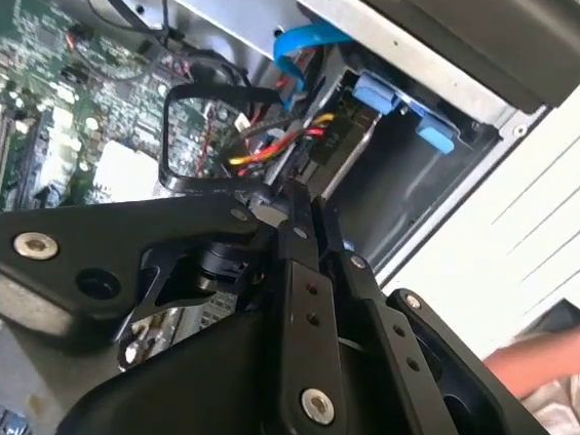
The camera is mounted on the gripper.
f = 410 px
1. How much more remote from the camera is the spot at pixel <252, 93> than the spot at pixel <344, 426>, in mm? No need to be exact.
231 millimeters.
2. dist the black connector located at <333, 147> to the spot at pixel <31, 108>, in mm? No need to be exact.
262 millimeters.
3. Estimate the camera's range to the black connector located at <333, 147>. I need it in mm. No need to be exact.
181 millimeters.
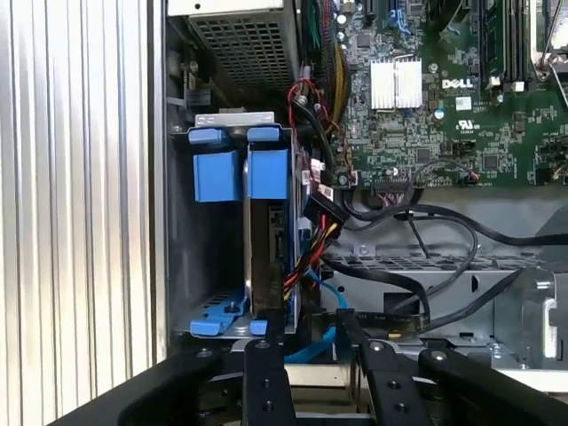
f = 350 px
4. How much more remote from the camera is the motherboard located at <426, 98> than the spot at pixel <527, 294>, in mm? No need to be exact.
122 millimeters.
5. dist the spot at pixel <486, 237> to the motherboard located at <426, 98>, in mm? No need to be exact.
136 millimeters.
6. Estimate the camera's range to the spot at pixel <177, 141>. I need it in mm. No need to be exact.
199 millimeters.
